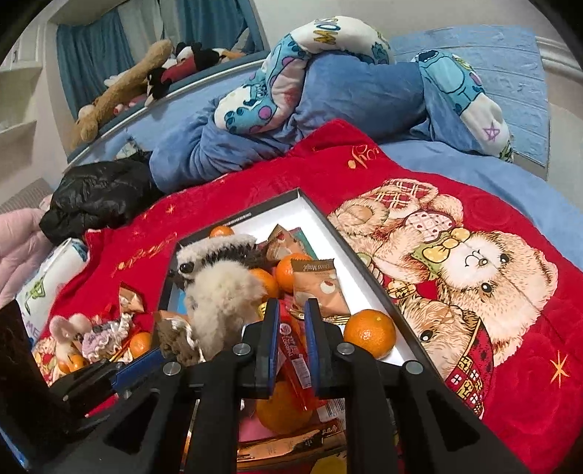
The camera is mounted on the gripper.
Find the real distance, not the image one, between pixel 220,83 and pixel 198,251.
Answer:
1.160 m or so.
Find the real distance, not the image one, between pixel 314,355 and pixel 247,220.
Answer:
0.280 m or so.
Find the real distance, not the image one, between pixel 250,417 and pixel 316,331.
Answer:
0.103 m or so.
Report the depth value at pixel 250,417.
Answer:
About 0.124 m.
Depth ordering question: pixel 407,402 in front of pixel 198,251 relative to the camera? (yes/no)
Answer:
yes
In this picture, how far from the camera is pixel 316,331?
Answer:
It's 0.090 m away.
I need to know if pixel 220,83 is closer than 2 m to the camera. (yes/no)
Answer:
yes
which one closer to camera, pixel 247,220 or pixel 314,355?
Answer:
That would be pixel 314,355.
